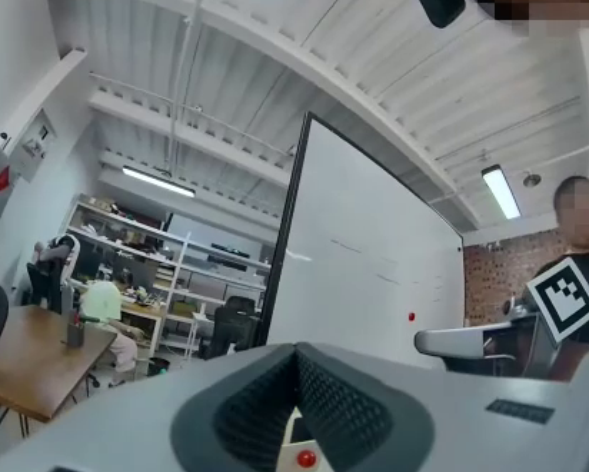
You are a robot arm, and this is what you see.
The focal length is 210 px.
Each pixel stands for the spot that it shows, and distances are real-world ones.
how far the point at (175, 50) from the point at (465, 89)
Round it. Answer: Roughly 2.9 m in a straight line.
Camera-to-point at (260, 335) range? Round it. Answer: 0.4 m, roughly.
Report the point-to-point distance between the point at (382, 87) and the point at (160, 345). Round it. Answer: The distance is about 5.0 m.
Is distance camera to the point at (265, 162) smaller than 8 m? Answer: Yes
quick check: the point at (160, 345) or the point at (382, 87) closer to cam? Answer: I'd say the point at (382, 87).
